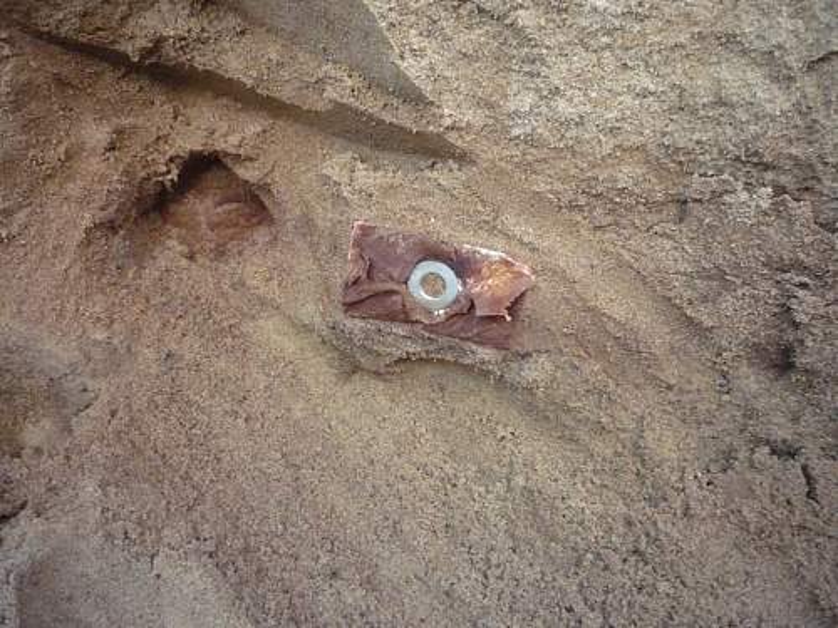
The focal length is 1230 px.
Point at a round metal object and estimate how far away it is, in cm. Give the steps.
Position in the image: (446, 282)
Edges: (414, 268), (453, 302)
Size in pixels = √((453 − 414)² + (302 − 268)²) = 52 px
Real size ≈ 2.2 cm
Distance from the camera = focal length × real size / size in pixels = 1230 × 2.2 / 52 = 52.0 cm
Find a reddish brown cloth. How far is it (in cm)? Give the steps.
Position in the image: (466, 262)
Edges: (349, 265), (517, 305)
Size in pixels = √((517 − 349)² + (305 − 265)²) = 173 px
Real size ≈ 7.5 cm
Distance from the camera = focal length × real size / size in pixels = 1230 × 7.5 / 173 = 53.3 cm
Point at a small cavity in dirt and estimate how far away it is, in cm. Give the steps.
Position in the image: (201, 211)
Edges: (129, 235), (257, 195)
Size in pixels = √((257 − 129)² + (235 − 195)²) = 134 px
Real size ≈ 6.4 cm
Distance from the camera = focal length × real size / size in pixels = 1230 × 6.4 / 134 = 58.7 cm
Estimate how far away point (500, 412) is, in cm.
56.1
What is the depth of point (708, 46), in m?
0.51
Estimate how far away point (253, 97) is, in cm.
56.8
